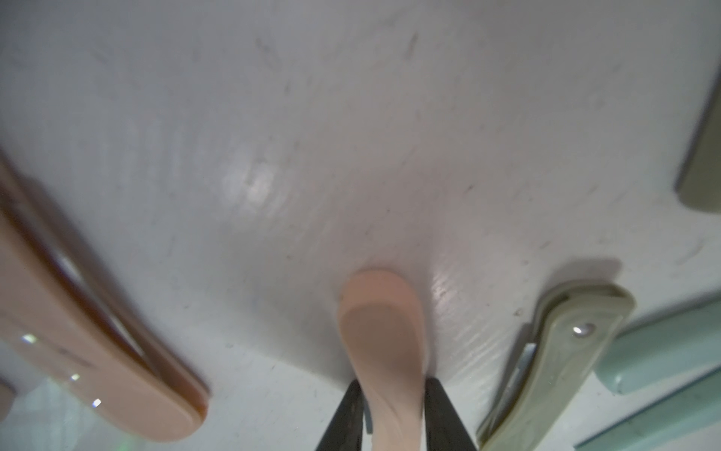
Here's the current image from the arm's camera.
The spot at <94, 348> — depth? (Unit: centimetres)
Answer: Roughly 6.2 centimetres.
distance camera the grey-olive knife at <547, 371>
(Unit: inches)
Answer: That's 3.2 inches.
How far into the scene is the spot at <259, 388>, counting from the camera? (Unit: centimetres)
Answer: The camera is 8.8 centimetres from the spot at <259, 388>.
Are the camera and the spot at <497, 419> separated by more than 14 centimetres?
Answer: no
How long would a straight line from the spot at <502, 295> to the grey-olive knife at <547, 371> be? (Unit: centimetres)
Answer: It comes to 3.4 centimetres.
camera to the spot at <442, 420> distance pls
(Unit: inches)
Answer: Maybe 2.7 inches.
